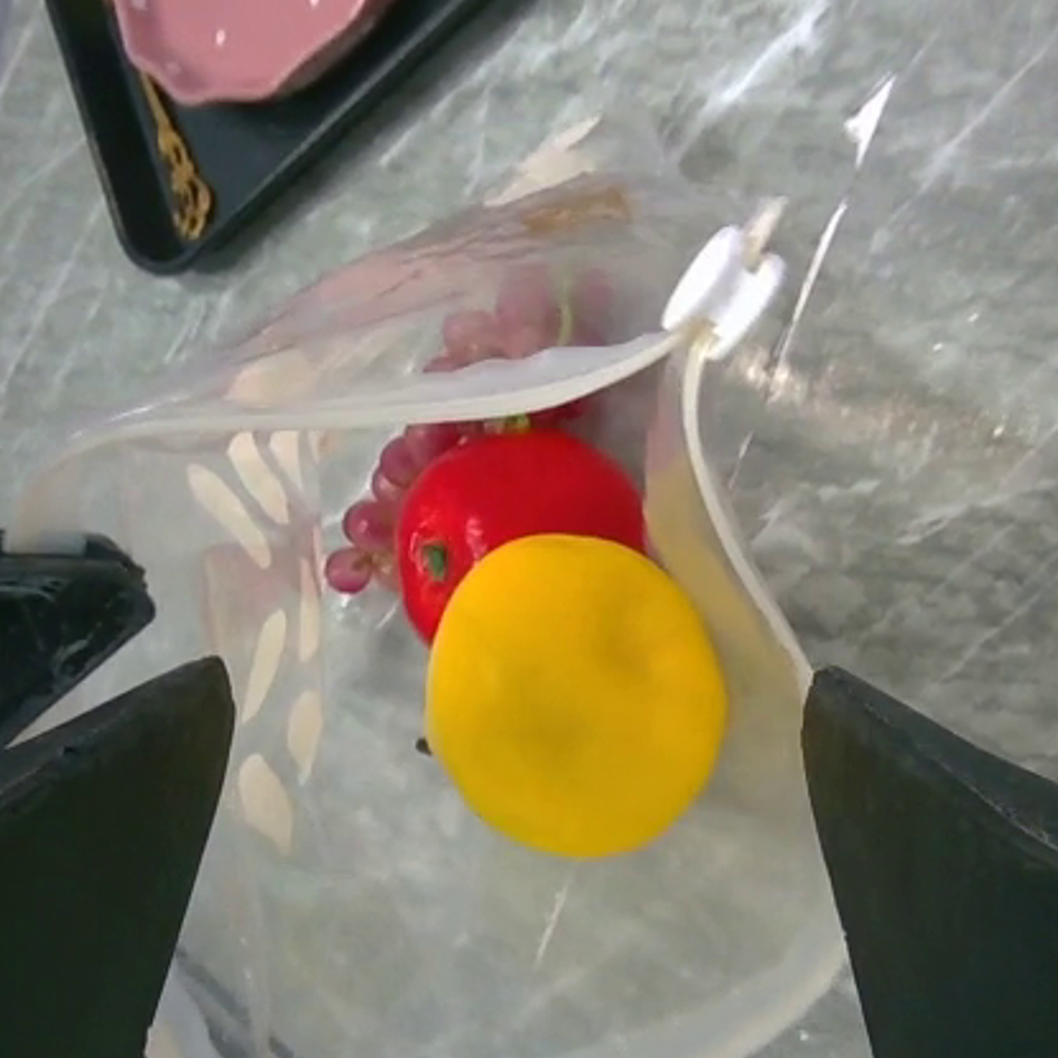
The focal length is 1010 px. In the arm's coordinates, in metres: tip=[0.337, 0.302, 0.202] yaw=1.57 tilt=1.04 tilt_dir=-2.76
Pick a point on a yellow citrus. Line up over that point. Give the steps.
Yellow citrus: at (579, 704)
Going straight down, the gripper lands at: (865, 653)
Offset right in the image ≈ -0.032 m
Offset up in the image ≈ -0.009 m
Image right, in the arm's axes = (cos(yaw), sin(yaw)) = (cos(1.57), sin(1.57)) = (0.001, 1.000)
Image up, in the arm's axes = (-sin(yaw), cos(yaw)) = (-1.000, 0.001)
Move = offset right × image right + offset up × image up = -0.032 × (0.001, 1.000) + (-0.009) × (-1.000, 0.001) = (0.009, -0.032) m
Target = tip + move = (0.337, 0.302) + (0.009, -0.032) = (0.346, 0.270) m
Distance to move = √(0.009² + (-0.032)²) = 0.033 m
Lined up before moving (within 0.02 m)? 0.033 ≥ 0.02, so no
